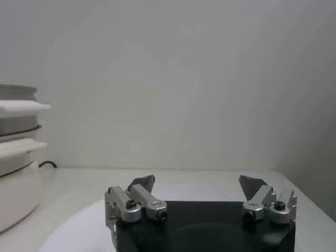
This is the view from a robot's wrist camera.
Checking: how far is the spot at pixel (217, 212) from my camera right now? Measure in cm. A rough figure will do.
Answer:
15 centimeters
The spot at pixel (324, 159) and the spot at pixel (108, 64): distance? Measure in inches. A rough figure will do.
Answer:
26 inches
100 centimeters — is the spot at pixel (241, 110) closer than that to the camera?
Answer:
Yep
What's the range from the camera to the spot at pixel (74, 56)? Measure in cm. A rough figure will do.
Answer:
65 centimeters
